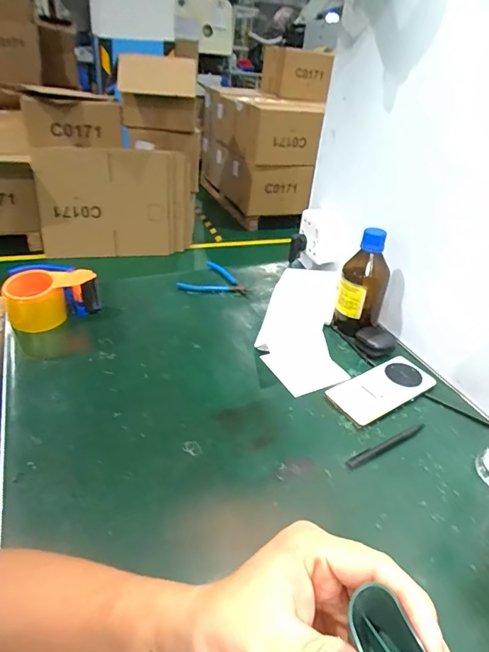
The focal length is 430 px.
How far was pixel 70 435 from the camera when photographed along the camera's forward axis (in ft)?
1.766

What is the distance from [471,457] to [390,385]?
0.463ft

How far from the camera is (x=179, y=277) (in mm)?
900

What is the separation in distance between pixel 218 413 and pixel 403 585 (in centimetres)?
41.8

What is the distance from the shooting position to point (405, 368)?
0.675 m

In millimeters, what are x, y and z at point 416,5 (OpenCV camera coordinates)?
(258, -482, 650)

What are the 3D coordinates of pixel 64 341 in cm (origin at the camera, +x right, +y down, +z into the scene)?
(-28.9, 2.4, 69.4)

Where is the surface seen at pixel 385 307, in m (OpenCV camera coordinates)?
(0.253, -0.034, 0.775)

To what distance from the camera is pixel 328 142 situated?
2.873 ft

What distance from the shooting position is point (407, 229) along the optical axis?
74.8cm

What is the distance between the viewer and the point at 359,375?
2.161ft

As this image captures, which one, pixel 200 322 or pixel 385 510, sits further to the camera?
pixel 200 322

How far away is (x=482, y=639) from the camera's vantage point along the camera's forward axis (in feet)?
1.273

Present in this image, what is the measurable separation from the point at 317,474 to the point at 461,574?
169 mm

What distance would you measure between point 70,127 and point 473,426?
229.1 centimetres

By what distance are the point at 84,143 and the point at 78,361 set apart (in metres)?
2.009

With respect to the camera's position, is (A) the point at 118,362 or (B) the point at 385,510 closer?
(B) the point at 385,510

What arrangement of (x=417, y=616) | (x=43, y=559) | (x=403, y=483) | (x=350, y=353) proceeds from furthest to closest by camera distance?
1. (x=350, y=353)
2. (x=403, y=483)
3. (x=43, y=559)
4. (x=417, y=616)

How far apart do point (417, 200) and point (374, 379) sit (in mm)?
318

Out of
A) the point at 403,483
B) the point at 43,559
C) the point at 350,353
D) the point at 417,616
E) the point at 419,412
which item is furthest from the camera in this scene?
the point at 350,353

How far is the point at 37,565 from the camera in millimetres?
298

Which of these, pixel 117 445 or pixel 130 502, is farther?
pixel 117 445

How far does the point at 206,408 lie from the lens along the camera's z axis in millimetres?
598
